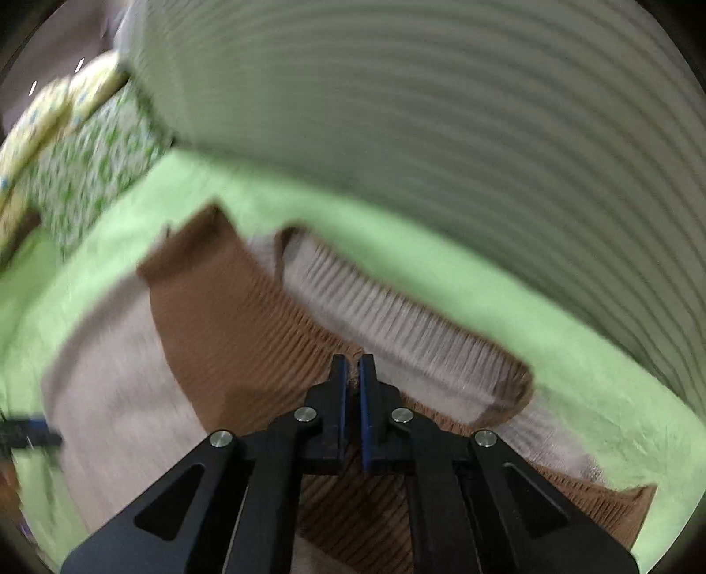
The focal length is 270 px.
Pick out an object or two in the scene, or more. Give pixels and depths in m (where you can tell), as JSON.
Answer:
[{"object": "beige ribbed collar", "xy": [397, 336], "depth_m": 0.119}, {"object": "large grey striped cushion", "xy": [441, 111], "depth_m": 0.098}, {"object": "green-and-white patterned pillow", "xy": [88, 155]}, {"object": "brown ribbed band", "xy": [230, 318]}]

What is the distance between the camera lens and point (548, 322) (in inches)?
4.60

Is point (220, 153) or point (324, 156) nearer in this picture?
point (324, 156)

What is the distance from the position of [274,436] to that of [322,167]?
163 millimetres

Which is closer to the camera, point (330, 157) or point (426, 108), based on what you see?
point (426, 108)

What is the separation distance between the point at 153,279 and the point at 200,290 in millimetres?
52

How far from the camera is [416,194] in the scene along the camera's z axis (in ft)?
0.471

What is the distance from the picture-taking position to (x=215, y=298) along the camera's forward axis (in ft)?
0.489

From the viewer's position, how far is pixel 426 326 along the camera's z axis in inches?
4.67

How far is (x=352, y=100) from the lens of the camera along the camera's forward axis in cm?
11.8

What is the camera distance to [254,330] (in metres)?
0.135

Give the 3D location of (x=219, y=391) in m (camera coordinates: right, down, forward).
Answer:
(-0.066, 0.050, 0.120)

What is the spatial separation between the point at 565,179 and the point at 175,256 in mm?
234

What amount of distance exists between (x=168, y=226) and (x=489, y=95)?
0.885ft

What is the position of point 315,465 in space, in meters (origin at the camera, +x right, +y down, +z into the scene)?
(-0.010, 0.048, 0.065)

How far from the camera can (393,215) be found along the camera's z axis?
0.159 meters

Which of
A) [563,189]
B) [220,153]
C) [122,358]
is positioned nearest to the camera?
[563,189]

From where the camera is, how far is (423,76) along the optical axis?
89mm
